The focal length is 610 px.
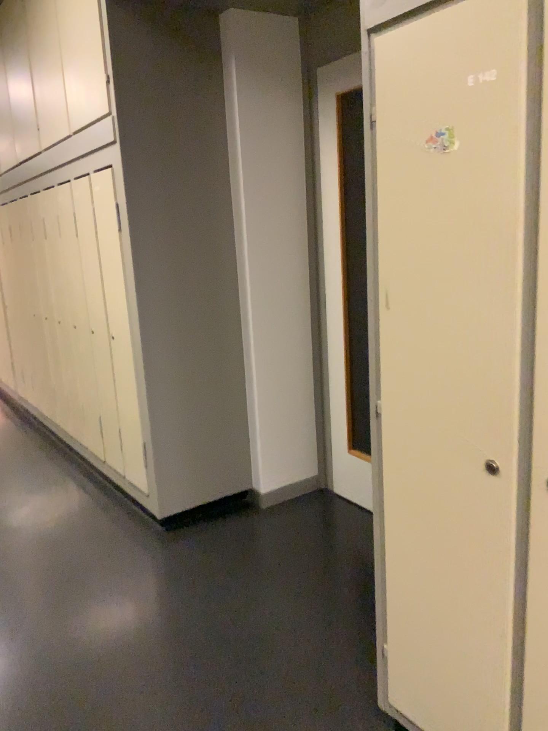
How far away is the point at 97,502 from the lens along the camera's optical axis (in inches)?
134

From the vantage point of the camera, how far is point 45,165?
11.7 feet

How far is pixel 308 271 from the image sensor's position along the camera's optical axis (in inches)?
125

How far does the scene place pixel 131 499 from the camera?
3391 millimetres

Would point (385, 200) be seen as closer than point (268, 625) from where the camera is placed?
Yes

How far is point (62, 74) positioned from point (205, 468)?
2.15 m

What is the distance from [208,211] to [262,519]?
1.56m

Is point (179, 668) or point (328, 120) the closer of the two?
point (179, 668)

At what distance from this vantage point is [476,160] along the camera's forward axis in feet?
3.88

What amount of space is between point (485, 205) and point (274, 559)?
6.50 feet

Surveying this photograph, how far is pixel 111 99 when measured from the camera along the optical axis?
2.69 meters

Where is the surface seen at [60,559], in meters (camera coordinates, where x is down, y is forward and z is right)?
(0.93, 2.80, -0.98)

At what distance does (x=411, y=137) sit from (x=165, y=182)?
1.69 m

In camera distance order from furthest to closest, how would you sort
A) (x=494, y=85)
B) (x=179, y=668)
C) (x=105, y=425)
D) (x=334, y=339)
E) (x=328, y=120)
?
(x=105, y=425), (x=334, y=339), (x=328, y=120), (x=179, y=668), (x=494, y=85)

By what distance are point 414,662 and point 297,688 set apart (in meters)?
0.54

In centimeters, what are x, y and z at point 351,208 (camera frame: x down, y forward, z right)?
(-69, 282, 36)

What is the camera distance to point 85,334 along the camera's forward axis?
352 centimetres

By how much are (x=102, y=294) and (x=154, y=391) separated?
650mm

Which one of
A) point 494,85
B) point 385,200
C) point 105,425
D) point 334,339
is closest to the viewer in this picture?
point 494,85

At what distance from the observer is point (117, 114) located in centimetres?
271

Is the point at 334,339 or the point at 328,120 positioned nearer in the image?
the point at 328,120

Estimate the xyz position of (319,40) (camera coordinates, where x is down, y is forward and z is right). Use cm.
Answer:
(-150, 289, 22)

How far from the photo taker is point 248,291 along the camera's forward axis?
120 inches
